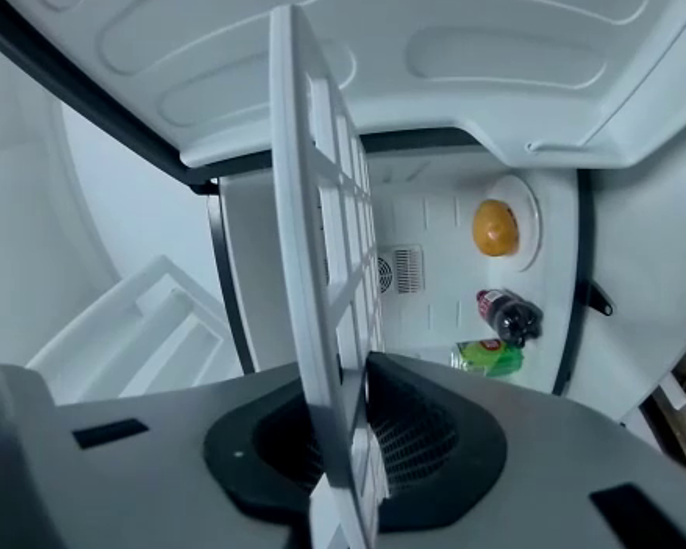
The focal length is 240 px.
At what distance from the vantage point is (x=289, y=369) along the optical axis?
8.9cm

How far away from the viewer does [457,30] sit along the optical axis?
0.076m

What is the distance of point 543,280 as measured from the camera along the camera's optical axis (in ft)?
0.834

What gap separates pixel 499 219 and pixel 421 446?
0.322 metres

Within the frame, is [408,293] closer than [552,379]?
No

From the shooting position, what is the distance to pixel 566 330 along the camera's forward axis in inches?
8.76

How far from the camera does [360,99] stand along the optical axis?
0.126 meters

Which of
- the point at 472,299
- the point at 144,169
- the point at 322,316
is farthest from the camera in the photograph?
the point at 144,169

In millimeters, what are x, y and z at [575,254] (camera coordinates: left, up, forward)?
(-263, 14, 197)

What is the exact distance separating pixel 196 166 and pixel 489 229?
1.189 ft

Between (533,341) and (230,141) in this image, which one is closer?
(230,141)

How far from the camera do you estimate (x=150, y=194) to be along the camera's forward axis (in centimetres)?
75.1

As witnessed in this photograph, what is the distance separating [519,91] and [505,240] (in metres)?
0.232

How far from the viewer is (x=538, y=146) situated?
0.104m

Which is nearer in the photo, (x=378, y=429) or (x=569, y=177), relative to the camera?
(x=378, y=429)

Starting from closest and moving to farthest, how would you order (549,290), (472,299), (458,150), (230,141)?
(230,141) < (458,150) < (549,290) < (472,299)

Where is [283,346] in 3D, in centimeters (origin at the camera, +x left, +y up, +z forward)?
(9.9, -12.1, 39.1)

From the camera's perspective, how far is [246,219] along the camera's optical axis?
0.289m

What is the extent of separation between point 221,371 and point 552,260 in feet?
3.950

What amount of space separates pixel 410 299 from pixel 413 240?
120 mm

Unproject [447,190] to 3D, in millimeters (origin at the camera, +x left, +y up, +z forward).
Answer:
(-191, 151, 385)

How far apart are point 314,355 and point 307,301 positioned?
1.6 centimetres

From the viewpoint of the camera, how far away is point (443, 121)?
12.4cm
